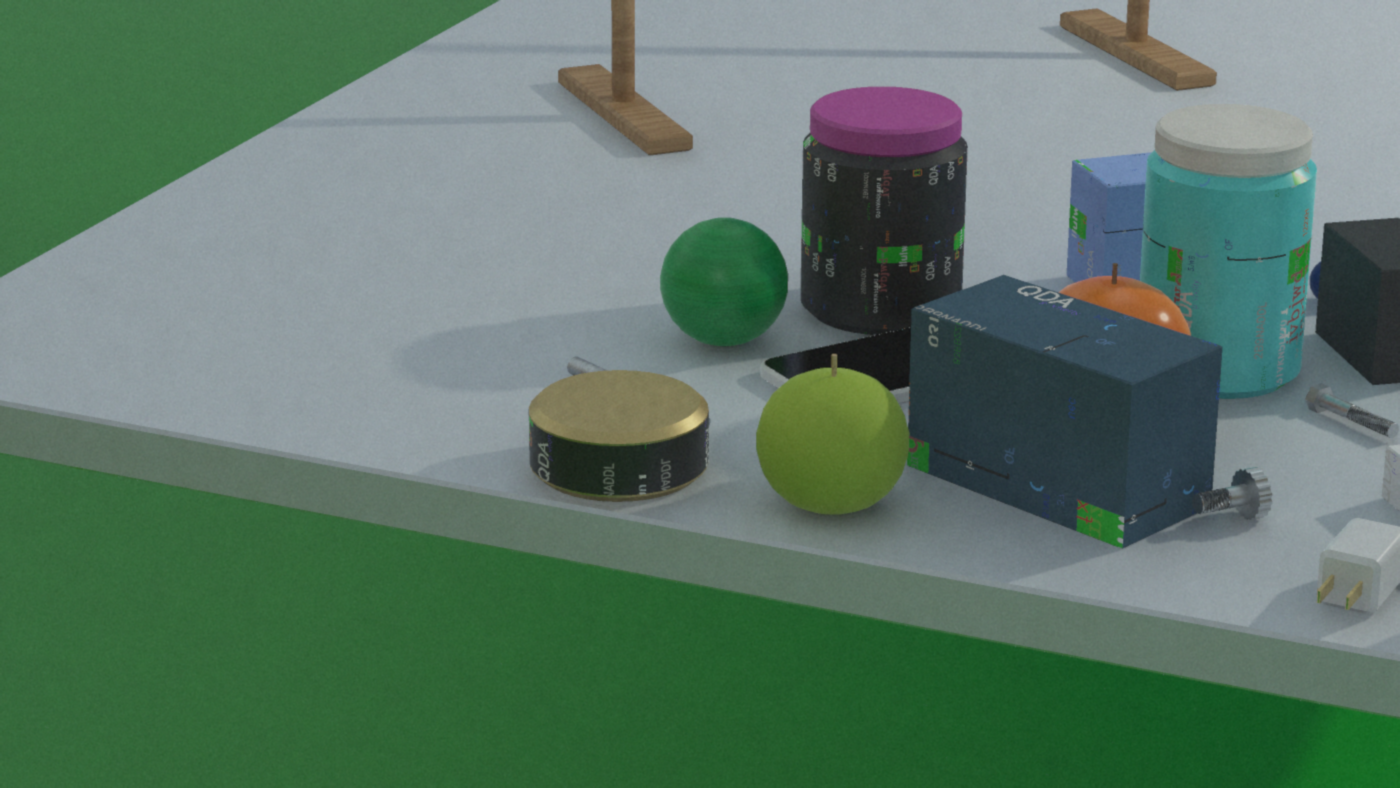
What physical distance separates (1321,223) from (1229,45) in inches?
14.29

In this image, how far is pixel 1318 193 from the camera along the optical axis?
6.340ft

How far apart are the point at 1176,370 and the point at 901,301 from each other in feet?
0.874

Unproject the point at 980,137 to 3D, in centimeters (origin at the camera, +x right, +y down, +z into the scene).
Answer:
(17.4, -15.9, 202.9)

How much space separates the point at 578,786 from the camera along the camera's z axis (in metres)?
2.508

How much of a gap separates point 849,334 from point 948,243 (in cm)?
7.1

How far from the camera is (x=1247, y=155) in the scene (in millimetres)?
1586

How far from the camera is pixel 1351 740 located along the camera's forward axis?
2.581 metres

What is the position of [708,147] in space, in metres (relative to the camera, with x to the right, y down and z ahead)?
(0.005, -0.151, 2.009)

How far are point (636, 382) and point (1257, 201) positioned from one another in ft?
1.036

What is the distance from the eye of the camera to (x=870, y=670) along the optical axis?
8.823ft

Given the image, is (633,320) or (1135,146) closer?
(633,320)

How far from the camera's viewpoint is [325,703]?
103.62 inches

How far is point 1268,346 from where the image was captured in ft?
5.331

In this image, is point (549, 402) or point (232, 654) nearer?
point (549, 402)

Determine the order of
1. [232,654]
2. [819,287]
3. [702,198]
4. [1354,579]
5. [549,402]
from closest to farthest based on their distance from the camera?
1. [1354,579]
2. [549,402]
3. [819,287]
4. [702,198]
5. [232,654]

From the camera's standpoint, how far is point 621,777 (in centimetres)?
252.1

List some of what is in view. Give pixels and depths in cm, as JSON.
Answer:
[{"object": "box", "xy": [1362, 296], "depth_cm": 165.7}, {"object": "plug", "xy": [1360, 566], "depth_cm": 140.4}]
